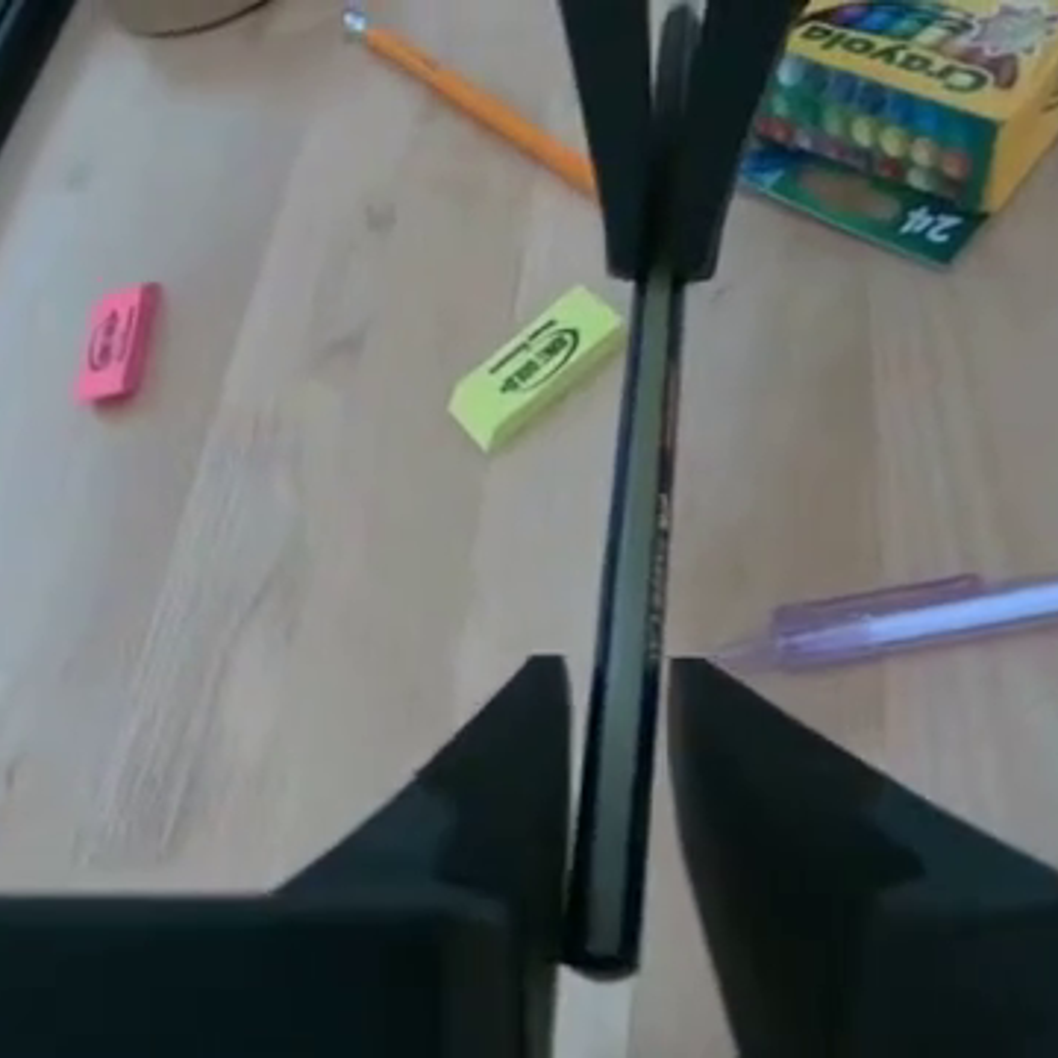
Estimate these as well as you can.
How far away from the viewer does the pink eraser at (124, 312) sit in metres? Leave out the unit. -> 0.315
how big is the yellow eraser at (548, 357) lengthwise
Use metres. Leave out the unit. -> 0.048
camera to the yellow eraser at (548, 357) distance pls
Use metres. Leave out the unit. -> 0.248
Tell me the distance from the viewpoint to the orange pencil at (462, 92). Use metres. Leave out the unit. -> 0.312
